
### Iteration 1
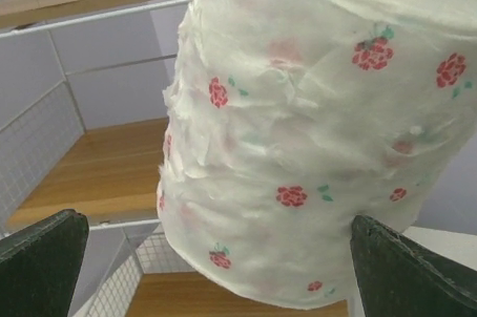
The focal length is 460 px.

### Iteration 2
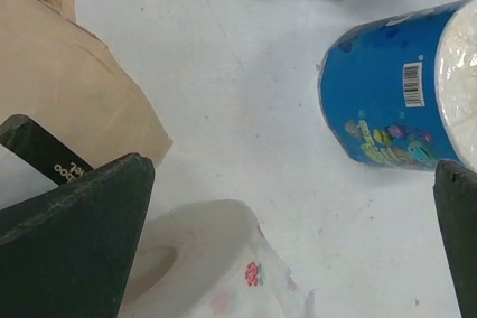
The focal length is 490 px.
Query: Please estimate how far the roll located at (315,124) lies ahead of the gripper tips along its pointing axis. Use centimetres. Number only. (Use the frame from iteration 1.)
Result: 0.5
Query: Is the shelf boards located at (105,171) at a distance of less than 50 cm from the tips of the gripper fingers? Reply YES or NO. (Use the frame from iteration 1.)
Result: YES

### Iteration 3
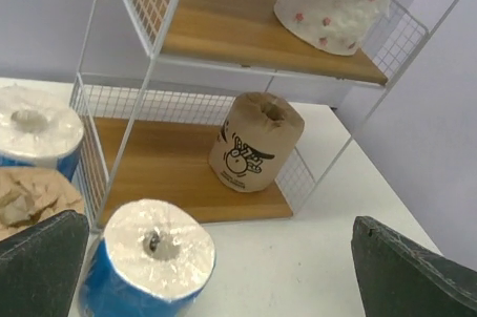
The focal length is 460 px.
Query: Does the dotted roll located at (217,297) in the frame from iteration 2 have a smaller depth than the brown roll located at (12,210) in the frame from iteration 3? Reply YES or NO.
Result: YES
